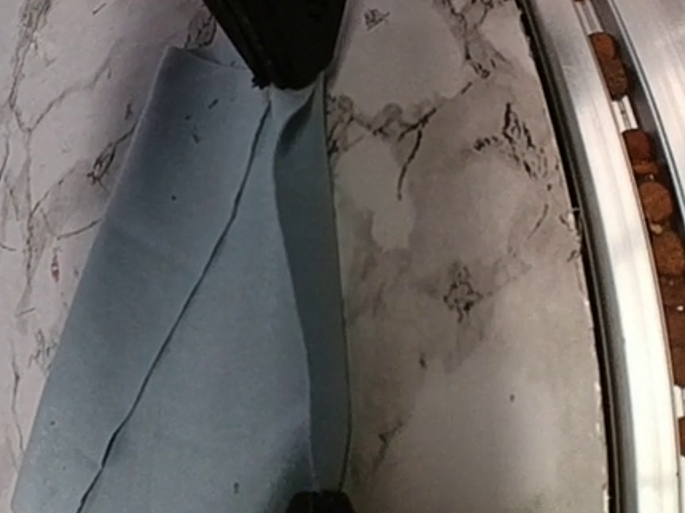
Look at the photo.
Q: How far back from the lens is the spot at pixel (86, 203) in mm? Number only.
A: 154
Q: Can you see whether the spot at pixel (233, 416) or the spot at pixel (160, 176) is farther from the camera?
A: spot at pixel (160, 176)
Q: Checking: how far is the spot at pixel (83, 252) from the spot at pixel (233, 416) in mm? Number only.
A: 74
Q: How much is the distance from the spot at pixel (370, 207) to the spot at pixel (260, 387) in mm? Number only.
A: 45
Q: Give the depth of the spot at pixel (260, 387) relative to the camera. Give it in mm. Number only.
A: 111
